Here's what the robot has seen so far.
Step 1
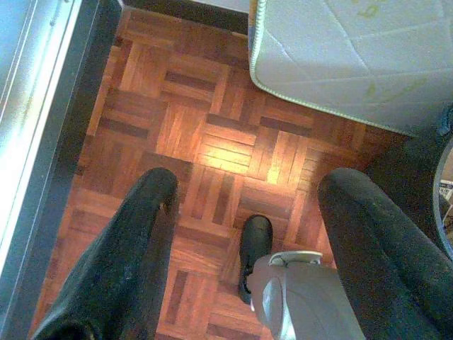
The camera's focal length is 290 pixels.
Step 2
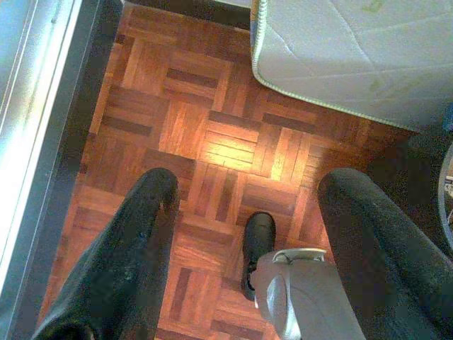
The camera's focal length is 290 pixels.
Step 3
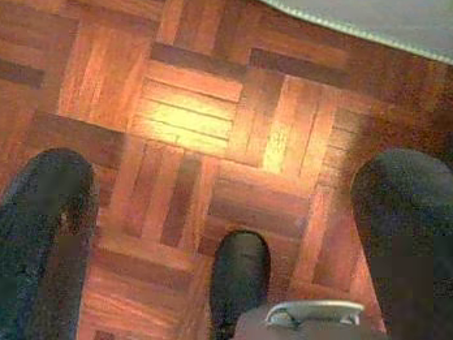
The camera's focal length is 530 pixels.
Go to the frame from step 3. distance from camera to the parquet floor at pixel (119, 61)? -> 25.7 in
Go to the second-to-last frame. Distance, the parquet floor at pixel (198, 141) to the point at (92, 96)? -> 10.3 in
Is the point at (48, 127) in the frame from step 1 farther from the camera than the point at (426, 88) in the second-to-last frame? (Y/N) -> Y
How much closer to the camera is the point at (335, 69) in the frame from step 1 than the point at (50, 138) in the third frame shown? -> 7.8 in
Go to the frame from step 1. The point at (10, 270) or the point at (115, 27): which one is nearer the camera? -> the point at (10, 270)
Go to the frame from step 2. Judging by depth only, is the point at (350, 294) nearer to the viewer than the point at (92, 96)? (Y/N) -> Y
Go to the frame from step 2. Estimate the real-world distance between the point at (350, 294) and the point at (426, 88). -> 19.0 in
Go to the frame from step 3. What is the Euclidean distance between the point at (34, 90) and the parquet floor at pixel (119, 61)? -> 4.5 in
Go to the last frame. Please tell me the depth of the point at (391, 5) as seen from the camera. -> 21.4 in
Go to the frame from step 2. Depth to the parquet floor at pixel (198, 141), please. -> 26.1 in
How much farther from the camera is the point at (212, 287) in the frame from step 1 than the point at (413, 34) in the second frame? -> 12.8 in
